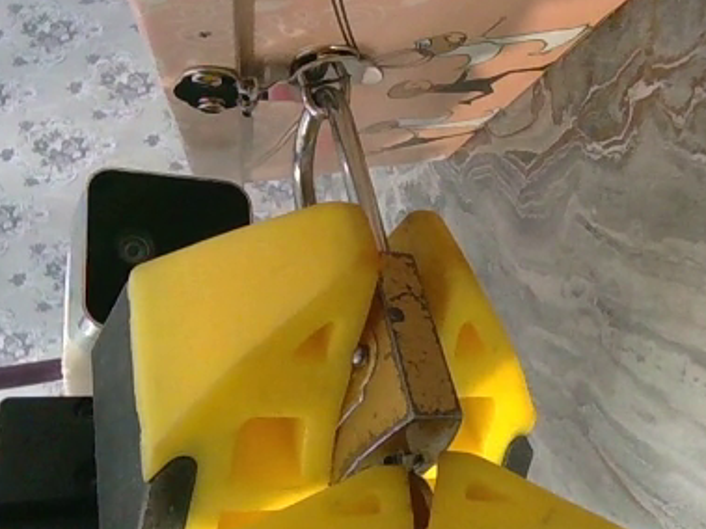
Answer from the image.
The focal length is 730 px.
If I nudge the gripper to the left, will it move away from the clasp at (332, 71)?
Answer: no
Where the clasp at (332, 71) currently is, that's where the padlock at (403, 371) should go; what's the move in the camera's left/right, up/down and forward/back directions? Report lengths in centimeters.
Answer: left: 1.3 cm, then up: 4.5 cm, then forward: 3.9 cm
